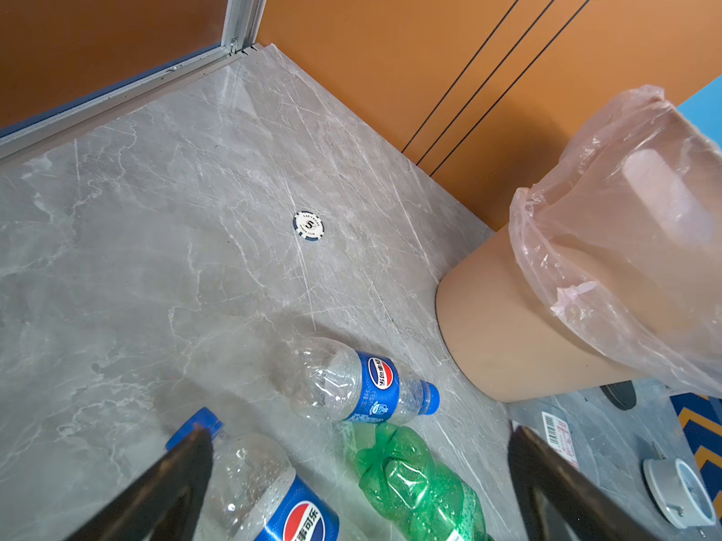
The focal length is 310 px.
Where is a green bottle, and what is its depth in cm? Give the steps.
Location: (414, 489)
Endpoints: (397, 526), (452, 471)
Apparent size = √((452 - 397)² + (526 - 471)²) = 78 px
True size ≈ 5.7 cm
Distance = focal length · true size / apparent size = 310 · 5.7 / 78 = 22.7 cm
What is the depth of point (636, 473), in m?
0.49
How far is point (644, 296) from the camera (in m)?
0.23
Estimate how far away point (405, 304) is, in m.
0.40
